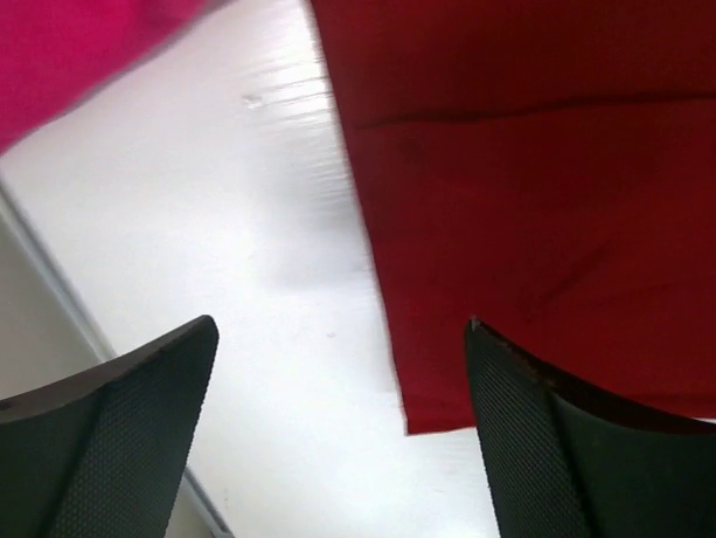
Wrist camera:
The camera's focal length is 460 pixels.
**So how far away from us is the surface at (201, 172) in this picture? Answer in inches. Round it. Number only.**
8

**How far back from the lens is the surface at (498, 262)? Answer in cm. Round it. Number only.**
19

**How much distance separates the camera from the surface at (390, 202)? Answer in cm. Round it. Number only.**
19

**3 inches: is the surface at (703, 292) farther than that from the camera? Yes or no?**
yes

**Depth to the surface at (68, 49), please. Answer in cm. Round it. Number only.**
17

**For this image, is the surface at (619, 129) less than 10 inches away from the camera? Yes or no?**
yes

